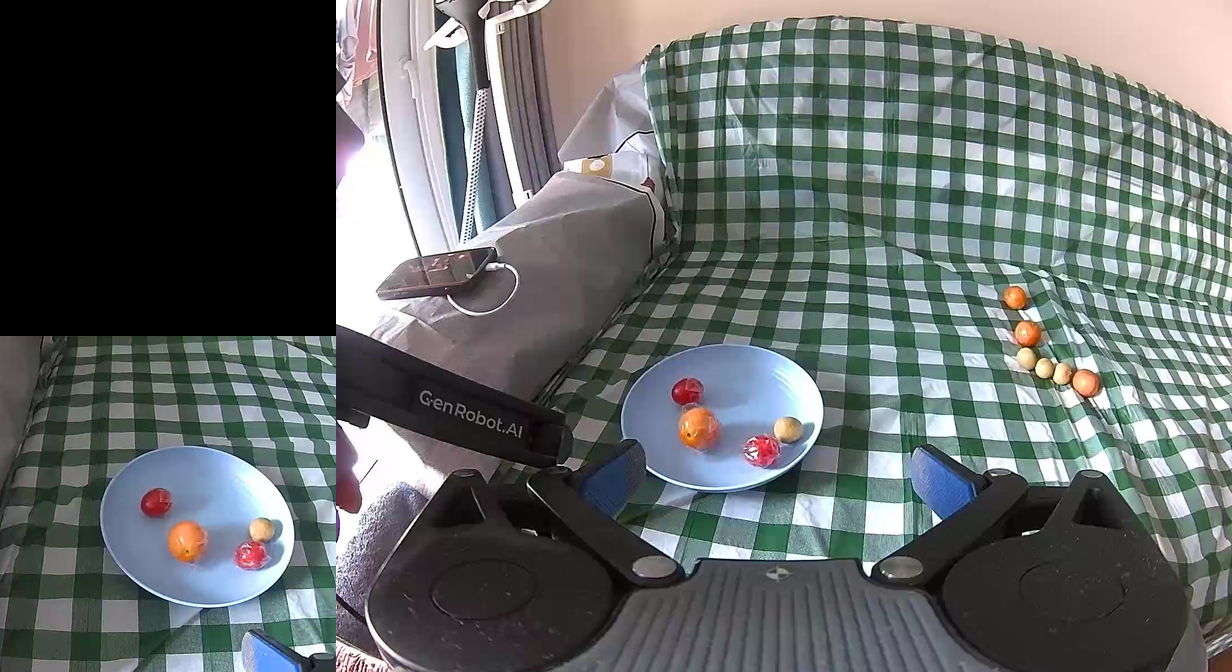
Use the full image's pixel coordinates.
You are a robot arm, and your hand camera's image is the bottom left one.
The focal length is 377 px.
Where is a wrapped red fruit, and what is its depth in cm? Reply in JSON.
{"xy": [250, 555], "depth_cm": 33.9}
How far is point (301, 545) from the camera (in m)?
0.372
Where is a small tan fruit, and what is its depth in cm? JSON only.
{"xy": [260, 528], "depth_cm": 36.1}
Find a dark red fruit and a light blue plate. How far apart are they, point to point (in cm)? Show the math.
Dark red fruit: at (156, 502), depth ≈ 37.4 cm
Light blue plate: at (214, 477), depth ≈ 41.4 cm
Offset across the image ≈ 7.8 cm
Depth offset = 41.4 − 37.4 = 4.0 cm
Total distance = √(offset across the image² + depth offset²) = √(7.8² + 4.0²) = 8.8 cm
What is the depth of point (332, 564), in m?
0.358
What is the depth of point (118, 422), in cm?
47.8
